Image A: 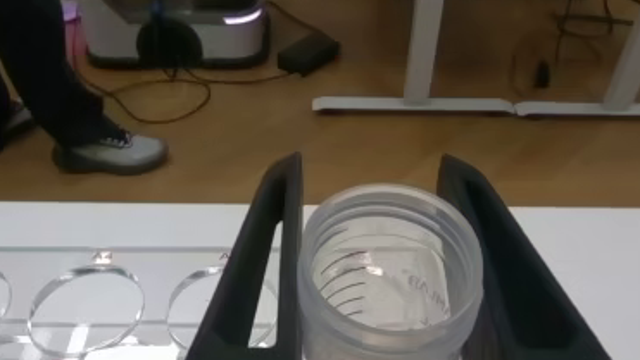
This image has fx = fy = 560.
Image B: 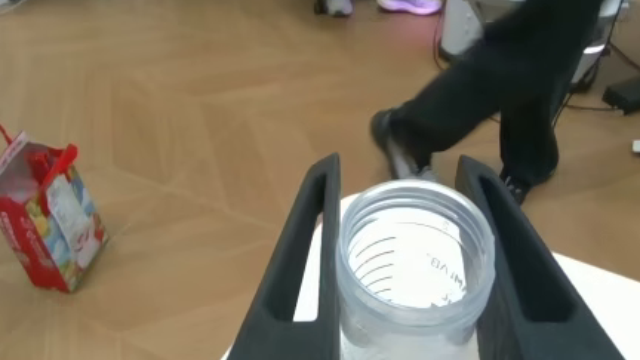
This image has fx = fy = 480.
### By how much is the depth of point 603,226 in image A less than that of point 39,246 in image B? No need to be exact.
0.7 meters.

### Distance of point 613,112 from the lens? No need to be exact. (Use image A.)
1.6 meters.

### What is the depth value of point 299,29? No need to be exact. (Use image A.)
2.1 meters.

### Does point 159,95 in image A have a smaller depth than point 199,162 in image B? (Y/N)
N.

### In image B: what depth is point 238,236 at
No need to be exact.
1.2 meters.

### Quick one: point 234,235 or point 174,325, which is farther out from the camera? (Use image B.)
Point 234,235.

